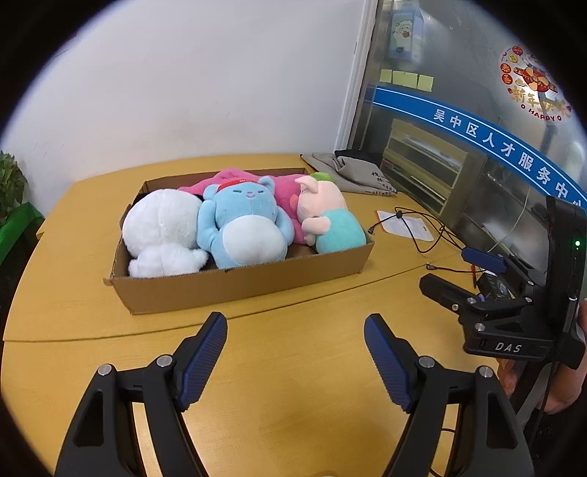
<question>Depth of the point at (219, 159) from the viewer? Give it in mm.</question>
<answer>Around 833 mm.</answer>
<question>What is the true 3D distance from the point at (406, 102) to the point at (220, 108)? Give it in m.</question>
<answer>Around 0.786 m.</answer>
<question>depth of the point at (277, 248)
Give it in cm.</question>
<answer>The point at (277, 248) sits about 35.9 cm away.</answer>
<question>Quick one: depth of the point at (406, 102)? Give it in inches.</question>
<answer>28.8 in or so.</answer>
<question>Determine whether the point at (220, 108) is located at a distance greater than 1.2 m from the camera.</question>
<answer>nope</answer>
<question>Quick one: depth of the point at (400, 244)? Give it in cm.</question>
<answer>Looks like 55.8 cm.</answer>
